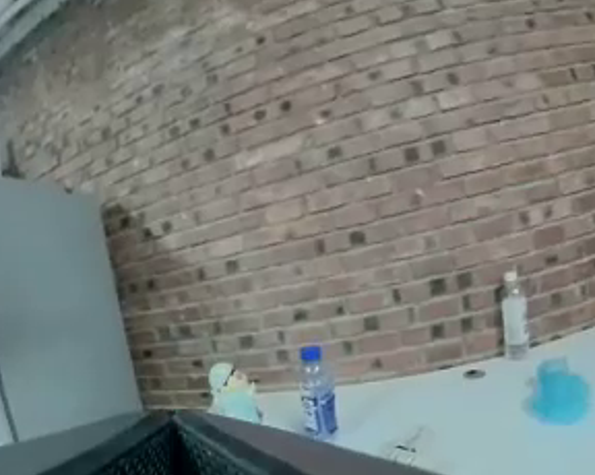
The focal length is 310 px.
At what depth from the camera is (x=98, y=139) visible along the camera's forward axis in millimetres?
960

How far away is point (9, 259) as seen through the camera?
489mm

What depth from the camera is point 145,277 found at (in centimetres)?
93.7

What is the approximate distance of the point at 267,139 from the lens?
908 millimetres

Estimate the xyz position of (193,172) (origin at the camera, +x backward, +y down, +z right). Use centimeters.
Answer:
(-92.6, -20.6, -30.9)

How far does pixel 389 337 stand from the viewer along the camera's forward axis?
2.879 feet

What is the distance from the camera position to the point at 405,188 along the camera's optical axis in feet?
2.88

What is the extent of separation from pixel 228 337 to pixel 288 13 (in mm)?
1018

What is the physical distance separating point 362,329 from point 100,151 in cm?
104.5

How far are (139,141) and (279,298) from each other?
691 millimetres

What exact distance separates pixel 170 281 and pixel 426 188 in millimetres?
787

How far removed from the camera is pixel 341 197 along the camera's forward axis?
0.89 metres

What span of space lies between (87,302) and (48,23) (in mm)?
1352

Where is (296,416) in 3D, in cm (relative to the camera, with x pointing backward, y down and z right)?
(-74.4, 44.2, 2.2)

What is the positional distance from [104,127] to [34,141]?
1.357 ft

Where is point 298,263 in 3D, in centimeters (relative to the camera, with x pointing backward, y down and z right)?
(-89.9, 7.1, 0.4)

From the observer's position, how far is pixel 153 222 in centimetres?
93.7

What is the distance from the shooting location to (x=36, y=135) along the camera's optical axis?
38.94 inches
